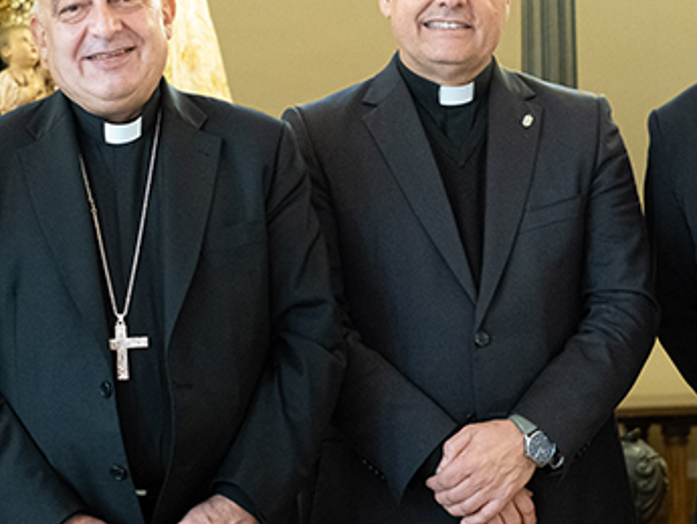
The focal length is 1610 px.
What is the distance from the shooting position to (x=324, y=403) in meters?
2.49

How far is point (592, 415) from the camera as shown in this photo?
256cm

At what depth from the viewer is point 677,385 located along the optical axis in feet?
25.8

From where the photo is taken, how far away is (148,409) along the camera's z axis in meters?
2.45

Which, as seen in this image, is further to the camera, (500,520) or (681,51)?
(681,51)

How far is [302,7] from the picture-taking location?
697cm

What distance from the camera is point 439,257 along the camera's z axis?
2651mm

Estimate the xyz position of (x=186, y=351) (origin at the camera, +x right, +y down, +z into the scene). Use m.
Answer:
(-0.24, 0.13, 2.44)

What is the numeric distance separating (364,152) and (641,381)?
5373mm

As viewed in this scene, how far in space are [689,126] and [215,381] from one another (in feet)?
3.16

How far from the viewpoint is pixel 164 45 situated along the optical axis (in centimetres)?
257

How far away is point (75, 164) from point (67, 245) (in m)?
0.14

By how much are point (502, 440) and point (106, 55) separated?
853mm

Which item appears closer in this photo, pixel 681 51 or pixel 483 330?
pixel 483 330

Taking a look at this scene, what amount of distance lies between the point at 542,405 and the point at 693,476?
4895 mm

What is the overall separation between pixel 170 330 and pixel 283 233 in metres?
0.25

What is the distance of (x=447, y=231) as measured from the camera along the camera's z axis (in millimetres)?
2650

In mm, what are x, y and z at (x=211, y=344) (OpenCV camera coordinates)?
(-209, 126, 2459)

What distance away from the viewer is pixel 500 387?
2.61 m

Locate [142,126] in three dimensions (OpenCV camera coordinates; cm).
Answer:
(-33, -22, 256)
